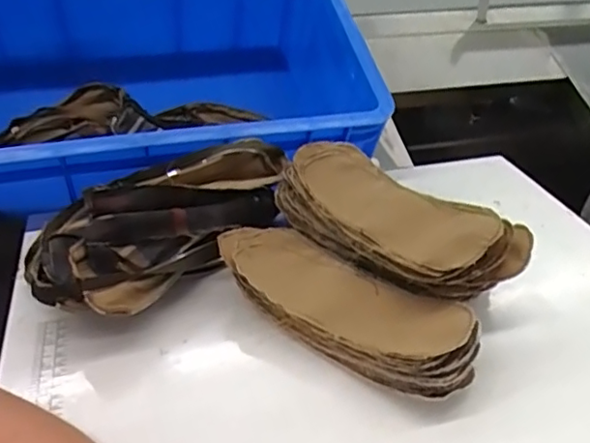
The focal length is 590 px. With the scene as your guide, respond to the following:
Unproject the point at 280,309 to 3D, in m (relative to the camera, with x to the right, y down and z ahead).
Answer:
(-0.011, 0.066, 0.445)

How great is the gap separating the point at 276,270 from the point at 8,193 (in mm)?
285

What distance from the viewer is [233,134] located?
0.588m

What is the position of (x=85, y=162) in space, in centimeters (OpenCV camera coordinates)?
(-19.7, -5.6, 55.9)

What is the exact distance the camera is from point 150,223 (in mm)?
456

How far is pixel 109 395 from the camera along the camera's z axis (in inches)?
16.15

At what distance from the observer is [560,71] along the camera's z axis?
39.39 inches

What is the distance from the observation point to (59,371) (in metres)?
0.421

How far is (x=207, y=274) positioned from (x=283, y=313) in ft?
0.308

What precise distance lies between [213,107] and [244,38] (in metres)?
0.188

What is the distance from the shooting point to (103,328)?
45.4cm

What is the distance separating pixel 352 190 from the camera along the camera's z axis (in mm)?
522

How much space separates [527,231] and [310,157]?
0.647 feet

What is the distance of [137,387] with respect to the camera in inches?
16.35

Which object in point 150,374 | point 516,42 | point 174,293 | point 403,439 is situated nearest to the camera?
point 403,439

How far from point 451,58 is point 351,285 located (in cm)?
75.3

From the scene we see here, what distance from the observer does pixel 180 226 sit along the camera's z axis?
469 millimetres

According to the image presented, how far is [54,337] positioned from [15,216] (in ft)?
0.652

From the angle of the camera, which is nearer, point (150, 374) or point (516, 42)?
point (150, 374)

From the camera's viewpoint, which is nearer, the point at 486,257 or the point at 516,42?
the point at 486,257

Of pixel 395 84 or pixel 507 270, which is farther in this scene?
pixel 395 84

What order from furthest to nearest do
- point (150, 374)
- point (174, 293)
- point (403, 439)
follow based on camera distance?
point (174, 293) → point (150, 374) → point (403, 439)

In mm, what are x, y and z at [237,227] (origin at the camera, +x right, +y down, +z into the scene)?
(-48, 5, 496)
